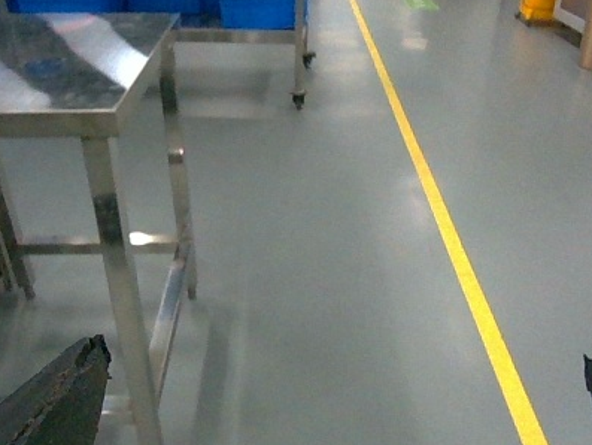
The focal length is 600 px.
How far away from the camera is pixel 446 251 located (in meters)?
1.957

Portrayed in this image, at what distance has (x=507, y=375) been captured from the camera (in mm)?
1479

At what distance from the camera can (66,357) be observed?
0.089m

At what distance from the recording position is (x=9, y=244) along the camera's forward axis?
1.602 metres

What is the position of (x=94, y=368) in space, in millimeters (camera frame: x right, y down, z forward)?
(-31, 22, 92)

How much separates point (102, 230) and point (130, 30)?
501 millimetres

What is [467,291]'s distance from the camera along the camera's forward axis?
1.769 m

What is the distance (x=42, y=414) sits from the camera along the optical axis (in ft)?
0.250

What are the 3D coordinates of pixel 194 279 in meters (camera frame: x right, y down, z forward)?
(-0.291, 0.166, 1.721)

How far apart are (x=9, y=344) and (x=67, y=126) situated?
0.968 meters

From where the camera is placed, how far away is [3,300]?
1710 mm

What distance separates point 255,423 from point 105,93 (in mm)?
813

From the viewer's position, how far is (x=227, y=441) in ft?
4.258

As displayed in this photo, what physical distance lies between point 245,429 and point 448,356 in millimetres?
554

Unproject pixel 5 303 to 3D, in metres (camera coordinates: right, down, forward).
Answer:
(-0.828, 0.232, 1.696)

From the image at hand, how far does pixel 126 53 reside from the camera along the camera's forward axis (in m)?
1.058
